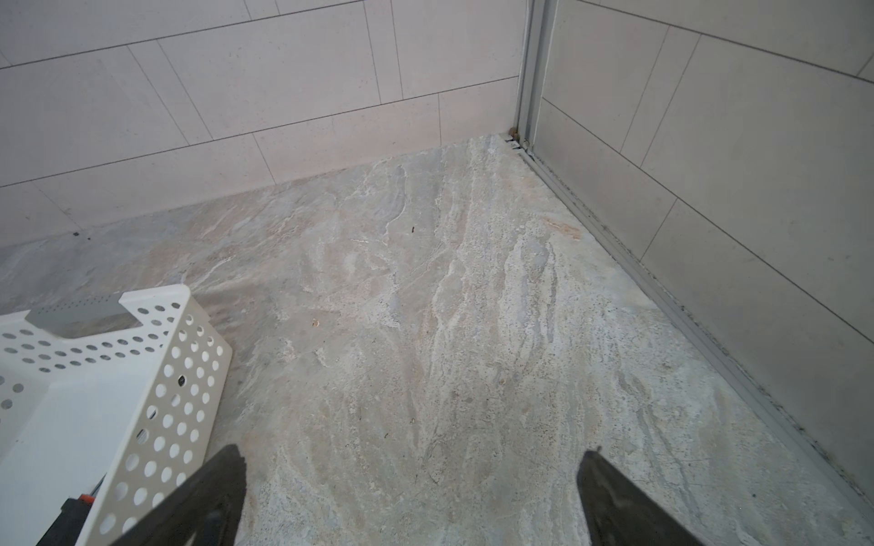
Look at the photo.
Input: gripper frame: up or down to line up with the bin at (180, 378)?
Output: Move down.
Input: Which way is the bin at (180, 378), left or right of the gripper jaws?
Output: left
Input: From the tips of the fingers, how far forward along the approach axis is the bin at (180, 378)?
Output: 12.4cm or so.
